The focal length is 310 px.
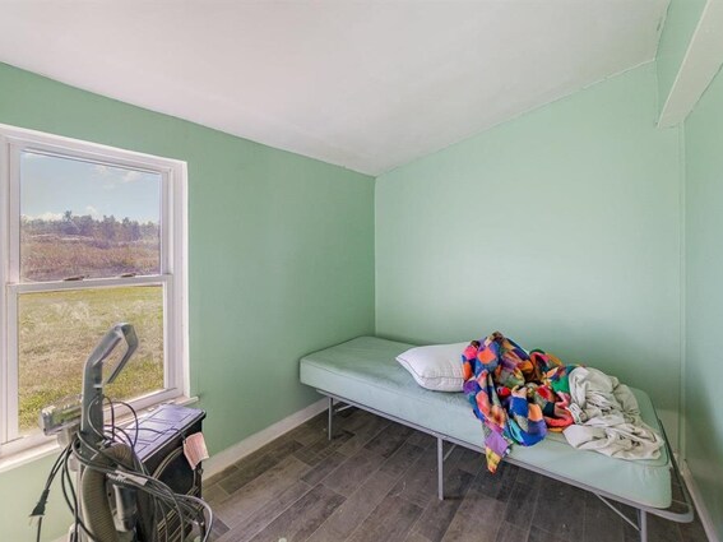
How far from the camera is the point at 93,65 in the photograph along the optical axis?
1.20m

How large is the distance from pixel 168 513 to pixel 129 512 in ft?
1.28

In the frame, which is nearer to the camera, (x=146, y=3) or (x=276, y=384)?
(x=146, y=3)

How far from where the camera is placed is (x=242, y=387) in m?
2.00

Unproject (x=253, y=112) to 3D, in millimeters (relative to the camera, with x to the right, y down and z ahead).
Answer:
(-628, -908, 1723)

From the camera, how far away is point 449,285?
2.80m

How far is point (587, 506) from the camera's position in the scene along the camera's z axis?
1.70 metres

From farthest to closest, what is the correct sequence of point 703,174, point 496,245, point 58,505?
point 496,245, point 703,174, point 58,505

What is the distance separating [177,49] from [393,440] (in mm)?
2600

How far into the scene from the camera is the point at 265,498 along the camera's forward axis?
1.68 meters

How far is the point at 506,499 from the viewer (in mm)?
1749

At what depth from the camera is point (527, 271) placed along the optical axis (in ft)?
8.05

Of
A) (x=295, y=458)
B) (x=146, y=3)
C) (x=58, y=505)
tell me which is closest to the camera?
(x=146, y=3)

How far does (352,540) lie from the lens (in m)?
1.45

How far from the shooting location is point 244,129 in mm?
1872

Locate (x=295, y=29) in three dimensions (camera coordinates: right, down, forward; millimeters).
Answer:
(-277, -991, 1244)

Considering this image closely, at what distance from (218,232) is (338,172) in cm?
130

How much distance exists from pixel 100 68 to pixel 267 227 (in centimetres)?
114

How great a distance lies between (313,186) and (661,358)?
8.78 ft

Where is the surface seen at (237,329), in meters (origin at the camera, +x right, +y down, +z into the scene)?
(-0.82, 0.39, 1.97)

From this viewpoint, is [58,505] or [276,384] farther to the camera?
[276,384]

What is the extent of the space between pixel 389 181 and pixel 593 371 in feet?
7.34

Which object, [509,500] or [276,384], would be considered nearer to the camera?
[509,500]
